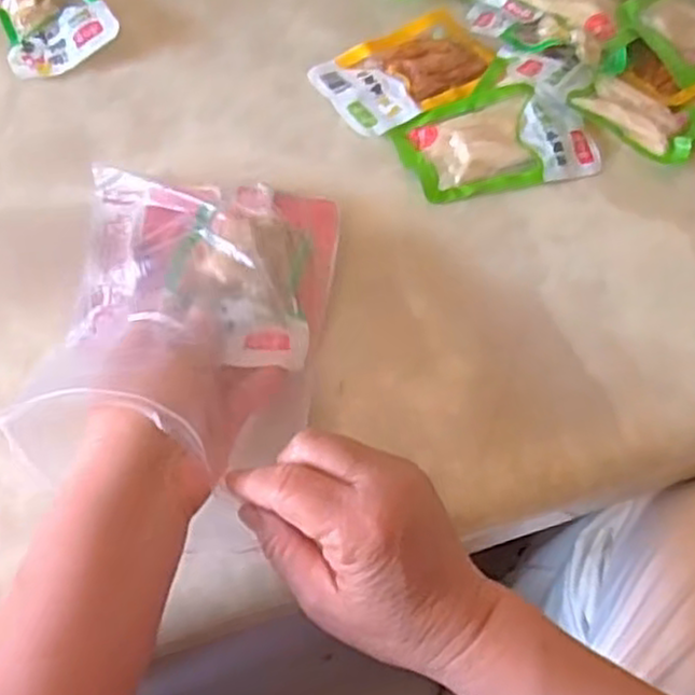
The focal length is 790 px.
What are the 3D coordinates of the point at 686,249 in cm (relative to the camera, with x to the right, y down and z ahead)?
(21.9, -6.4, 51.7)

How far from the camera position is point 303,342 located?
1.364 ft

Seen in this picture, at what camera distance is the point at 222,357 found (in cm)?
39.8

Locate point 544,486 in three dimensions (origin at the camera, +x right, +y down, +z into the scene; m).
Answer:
(0.107, 0.075, 0.438)

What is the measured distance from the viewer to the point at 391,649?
0.337 m

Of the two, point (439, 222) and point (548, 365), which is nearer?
point (548, 365)

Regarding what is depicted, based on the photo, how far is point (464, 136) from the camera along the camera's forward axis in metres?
0.542

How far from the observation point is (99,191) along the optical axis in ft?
1.609

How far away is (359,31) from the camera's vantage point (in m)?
0.593

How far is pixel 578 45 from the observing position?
584 mm

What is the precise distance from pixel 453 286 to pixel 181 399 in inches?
8.25

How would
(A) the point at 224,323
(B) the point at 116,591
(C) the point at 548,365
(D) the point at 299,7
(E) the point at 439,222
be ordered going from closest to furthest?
(B) the point at 116,591 < (A) the point at 224,323 < (C) the point at 548,365 < (E) the point at 439,222 < (D) the point at 299,7

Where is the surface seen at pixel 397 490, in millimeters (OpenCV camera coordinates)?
(21, 60, 335)

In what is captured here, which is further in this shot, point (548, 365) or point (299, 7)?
point (299, 7)

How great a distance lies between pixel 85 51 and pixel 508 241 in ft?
1.078

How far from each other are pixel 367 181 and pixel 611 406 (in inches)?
8.19

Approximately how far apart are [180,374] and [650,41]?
0.439 m

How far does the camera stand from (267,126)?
21.63 inches

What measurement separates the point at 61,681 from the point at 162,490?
7.9cm

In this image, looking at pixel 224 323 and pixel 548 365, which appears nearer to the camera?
pixel 224 323

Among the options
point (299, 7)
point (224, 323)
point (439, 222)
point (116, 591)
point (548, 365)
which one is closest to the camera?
point (116, 591)

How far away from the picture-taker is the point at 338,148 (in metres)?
0.540

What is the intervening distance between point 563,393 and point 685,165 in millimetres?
214
